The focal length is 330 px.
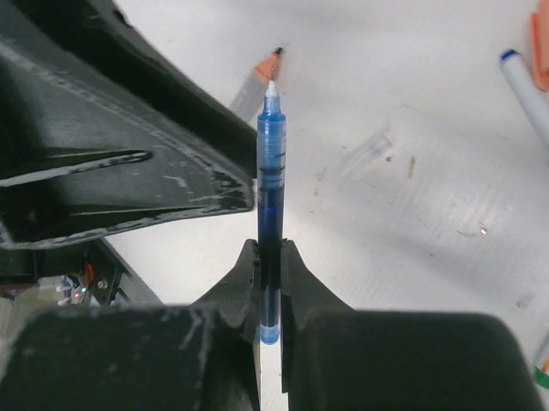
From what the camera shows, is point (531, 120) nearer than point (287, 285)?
No

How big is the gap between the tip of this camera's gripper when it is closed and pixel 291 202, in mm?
127

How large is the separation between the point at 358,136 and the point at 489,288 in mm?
126

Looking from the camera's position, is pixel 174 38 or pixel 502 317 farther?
pixel 174 38

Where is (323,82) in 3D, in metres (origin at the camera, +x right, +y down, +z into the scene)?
(0.038, -0.098, 0.260)

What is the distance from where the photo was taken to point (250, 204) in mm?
111

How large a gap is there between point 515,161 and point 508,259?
0.180 feet

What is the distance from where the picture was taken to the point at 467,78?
0.20 meters

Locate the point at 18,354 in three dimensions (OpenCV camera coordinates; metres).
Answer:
(-0.024, 0.014, 0.031)

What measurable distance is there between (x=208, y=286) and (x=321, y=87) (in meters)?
0.21

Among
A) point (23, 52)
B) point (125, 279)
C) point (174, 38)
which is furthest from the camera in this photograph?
point (125, 279)

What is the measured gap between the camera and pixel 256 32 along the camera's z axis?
1.003 feet

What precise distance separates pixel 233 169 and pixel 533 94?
0.561ft

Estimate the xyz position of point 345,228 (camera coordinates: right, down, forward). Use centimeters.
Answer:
(5.1, 1.5, 24.4)

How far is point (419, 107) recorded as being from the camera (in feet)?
0.71

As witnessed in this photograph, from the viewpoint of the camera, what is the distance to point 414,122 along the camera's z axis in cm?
21.7

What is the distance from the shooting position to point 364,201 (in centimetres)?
23.5

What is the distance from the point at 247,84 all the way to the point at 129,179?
20.9cm

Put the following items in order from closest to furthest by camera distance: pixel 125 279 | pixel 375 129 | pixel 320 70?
pixel 375 129, pixel 320 70, pixel 125 279

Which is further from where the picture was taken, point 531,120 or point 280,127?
point 531,120

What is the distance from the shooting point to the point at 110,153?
0.339 feet

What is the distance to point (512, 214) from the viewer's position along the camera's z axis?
0.18 metres

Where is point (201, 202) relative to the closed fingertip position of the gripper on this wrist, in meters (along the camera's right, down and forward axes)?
(-0.023, -0.019, -0.039)

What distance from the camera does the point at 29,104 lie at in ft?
0.32

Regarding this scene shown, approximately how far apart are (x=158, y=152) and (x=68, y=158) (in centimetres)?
2.9

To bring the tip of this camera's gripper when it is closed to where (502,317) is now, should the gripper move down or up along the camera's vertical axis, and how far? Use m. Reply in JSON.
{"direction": "down", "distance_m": 0.043}

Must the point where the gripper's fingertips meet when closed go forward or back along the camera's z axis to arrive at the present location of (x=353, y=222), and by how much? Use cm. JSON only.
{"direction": "forward", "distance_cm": 9.0}
